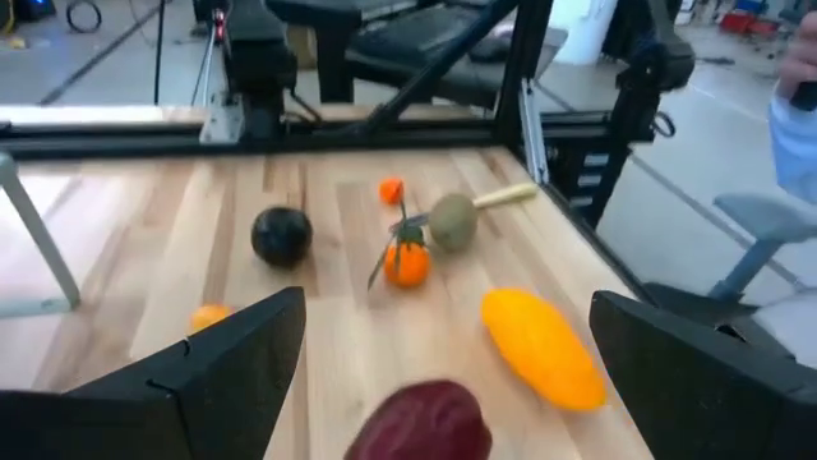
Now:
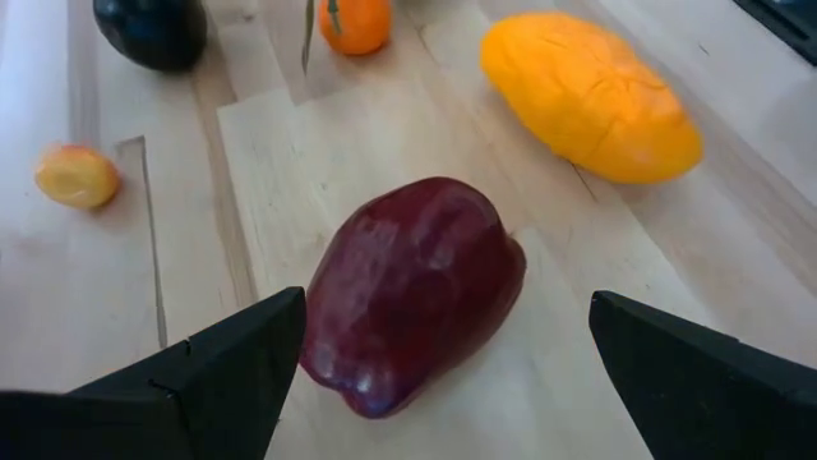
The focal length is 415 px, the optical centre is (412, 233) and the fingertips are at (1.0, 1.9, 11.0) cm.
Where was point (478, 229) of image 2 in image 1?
[468, 415]
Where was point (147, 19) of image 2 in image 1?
[279, 237]
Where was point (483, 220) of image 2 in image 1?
[471, 411]
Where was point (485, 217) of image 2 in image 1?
[473, 410]
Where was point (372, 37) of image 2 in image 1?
[415, 279]
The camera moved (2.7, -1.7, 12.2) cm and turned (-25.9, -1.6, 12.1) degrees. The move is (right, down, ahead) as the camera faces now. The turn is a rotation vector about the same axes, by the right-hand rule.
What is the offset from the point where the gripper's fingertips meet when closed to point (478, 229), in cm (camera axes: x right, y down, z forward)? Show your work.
Same point in image 1: (468, 415)
Lens distortion: small
Corrected for the turn = (468, 415) rotated by (25.9, 1.6, -12.1) degrees = (490, 203)
Shift in y = 203 - 229 = -26 px
Pixels from centre = 203 - 233 = -30 px
Depth = (focal length · move down - pixels from centre · move ahead) / shift = (415 · (-1.7) - (-30) · 12.2) / (-26) = (-705.5 - (-366)) / (-26) = -339.5 / (-26) = 13.1 cm
Right of the camera = (x - centre x) · depth / focal length = (478 - 412) · 13.1 / 415 = 2.1 cm
Down from the camera = (y - centre y) · depth / focal length = (229 - 233) · 13.1 / 415 = -0.1 cm
Offset = (right, down, depth) - fingertips = (2.1, -0.1, 13.1) - (1.0, 1.9, 11.0) = (1.1, -2.0, 2.1) cm
Between the fingers? no
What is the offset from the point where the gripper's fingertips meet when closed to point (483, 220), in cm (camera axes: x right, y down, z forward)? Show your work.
Same point in image 1: (471, 411)
Lens distortion: small
Corrected for the turn = (471, 411) rotated by (25.9, 1.6, -12.1) degrees = (493, 199)
Shift in y = 199 - 220 = -21 px
Pixels from centre = 199 - 233 = -34 px
Depth = (focal length · move down - pixels from centre · move ahead) / shift = (415 · (-1.7) - (-34) · 12.2) / (-21) = (-705.5 - (-414.8)) / (-21) = -290.7 / (-21) = 13.8 cm
Right of the camera = (x - centre x) · depth / focal length = (483 - 412) · 13.8 / 415 = 2.4 cm
Down from the camera = (y - centre y) · depth / focal length = (220 - 233) · 13.8 / 415 = -0.4 cm
Offset = (right, down, depth) - fingertips = (2.4, -0.4, 13.8) - (1.0, 1.9, 11.0) = (1.4, -2.3, 2.8) cm
Between the fingers? no
